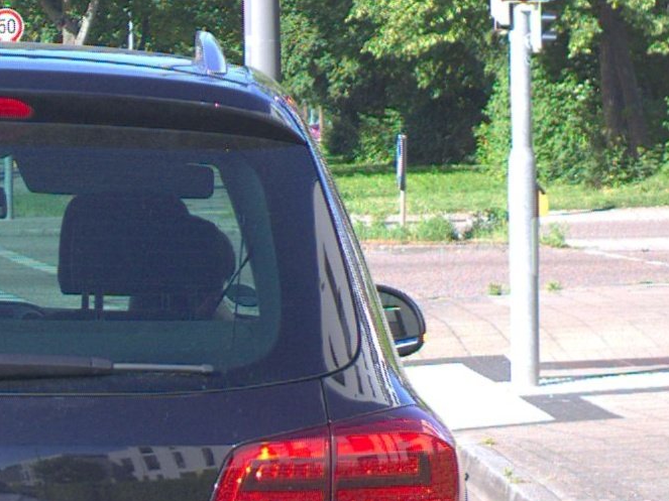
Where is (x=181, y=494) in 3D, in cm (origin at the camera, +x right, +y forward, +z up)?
(-21, 468, -33)

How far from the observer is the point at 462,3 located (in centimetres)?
4906

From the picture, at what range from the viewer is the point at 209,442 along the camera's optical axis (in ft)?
15.3

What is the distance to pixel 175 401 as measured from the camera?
4.76m

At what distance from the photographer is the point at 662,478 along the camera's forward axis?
47.2 feet

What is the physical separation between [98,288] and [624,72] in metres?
54.7

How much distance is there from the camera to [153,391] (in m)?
4.73

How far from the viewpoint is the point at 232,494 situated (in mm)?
4712

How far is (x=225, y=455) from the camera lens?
4.76 metres

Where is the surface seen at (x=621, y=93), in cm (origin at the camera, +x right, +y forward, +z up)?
(487, 5927, 266)

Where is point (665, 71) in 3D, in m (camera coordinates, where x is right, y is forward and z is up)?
(4.98, 52.47, 2.69)

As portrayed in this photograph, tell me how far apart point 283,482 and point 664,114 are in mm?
47994

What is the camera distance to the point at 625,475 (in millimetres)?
14455

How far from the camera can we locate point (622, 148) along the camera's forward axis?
54842 mm
